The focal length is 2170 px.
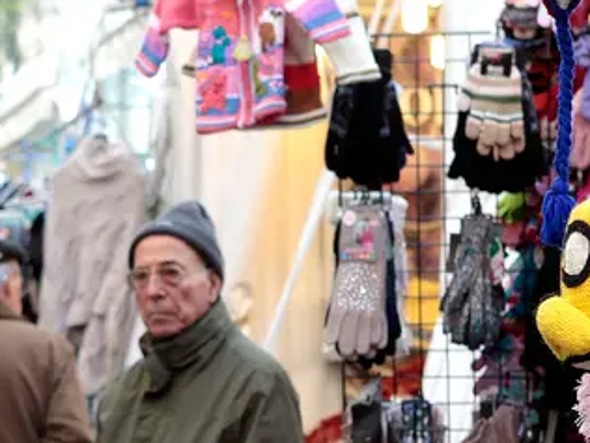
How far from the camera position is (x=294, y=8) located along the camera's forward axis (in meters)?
6.47

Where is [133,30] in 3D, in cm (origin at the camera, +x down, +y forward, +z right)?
(-98, 1122, -83)

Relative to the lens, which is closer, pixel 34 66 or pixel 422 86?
pixel 422 86

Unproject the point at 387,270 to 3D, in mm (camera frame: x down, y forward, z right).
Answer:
(134, 5978, 254)

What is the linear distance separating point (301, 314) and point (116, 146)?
5.70 ft

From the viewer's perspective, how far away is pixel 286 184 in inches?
370

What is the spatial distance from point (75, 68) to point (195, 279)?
7322 millimetres

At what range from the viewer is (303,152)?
928cm

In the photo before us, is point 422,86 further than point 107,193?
No

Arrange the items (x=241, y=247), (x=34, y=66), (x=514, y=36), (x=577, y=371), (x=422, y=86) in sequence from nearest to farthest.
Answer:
(x=577, y=371) → (x=514, y=36) → (x=422, y=86) → (x=241, y=247) → (x=34, y=66)

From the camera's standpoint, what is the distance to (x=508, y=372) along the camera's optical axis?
551cm

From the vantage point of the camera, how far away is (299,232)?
30.0ft

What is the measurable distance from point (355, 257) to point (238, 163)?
3919 mm

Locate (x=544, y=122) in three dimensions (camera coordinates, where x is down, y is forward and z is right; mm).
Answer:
(-249, 5457, 627)

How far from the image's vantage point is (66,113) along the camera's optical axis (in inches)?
511

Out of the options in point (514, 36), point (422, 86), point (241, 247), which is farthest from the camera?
point (241, 247)

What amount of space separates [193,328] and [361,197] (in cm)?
70

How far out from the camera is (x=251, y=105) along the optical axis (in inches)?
265

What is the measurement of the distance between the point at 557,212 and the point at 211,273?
262 centimetres

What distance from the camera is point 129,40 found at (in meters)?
11.3

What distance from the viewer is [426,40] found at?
308 inches

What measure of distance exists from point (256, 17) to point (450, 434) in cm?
153
